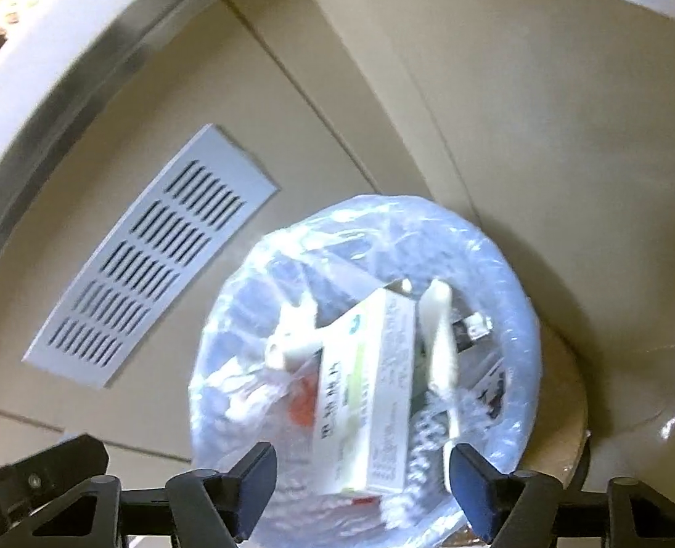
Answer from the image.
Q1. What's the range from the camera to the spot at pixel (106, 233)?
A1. 29.1 centimeters

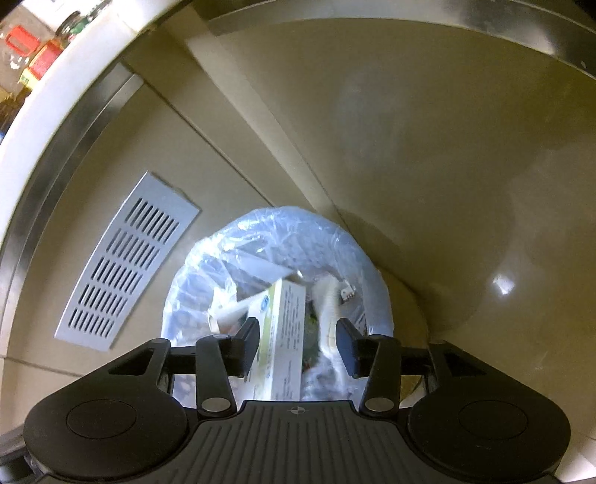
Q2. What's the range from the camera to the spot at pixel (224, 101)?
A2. 24.2 centimeters

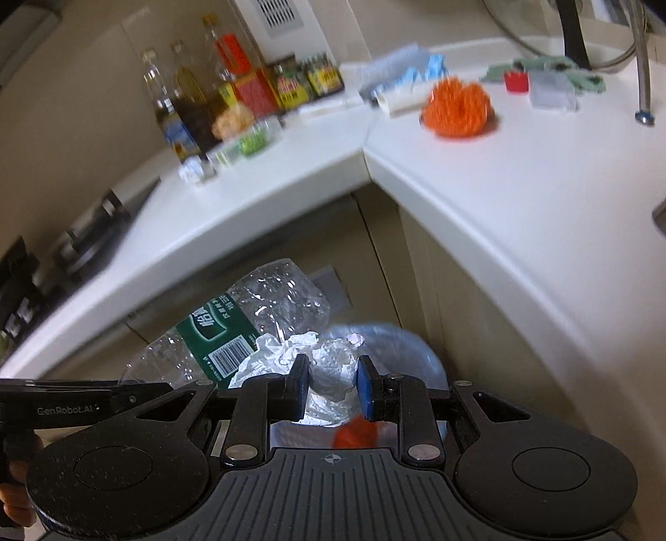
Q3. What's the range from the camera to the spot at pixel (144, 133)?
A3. 68.5 centimeters

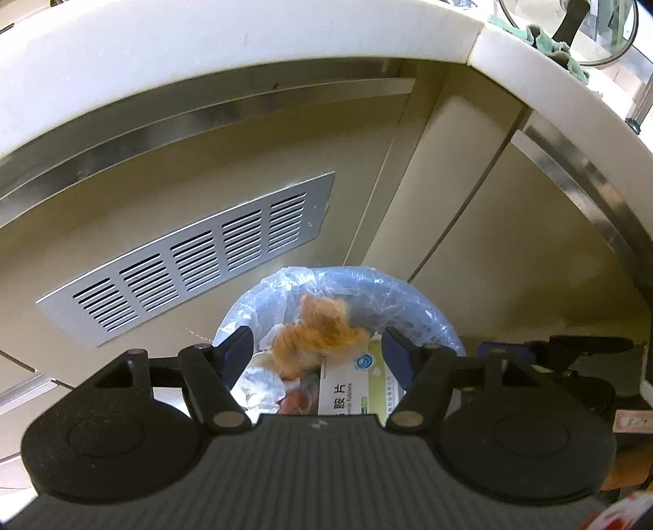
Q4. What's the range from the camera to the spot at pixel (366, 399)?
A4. 23.5 centimeters

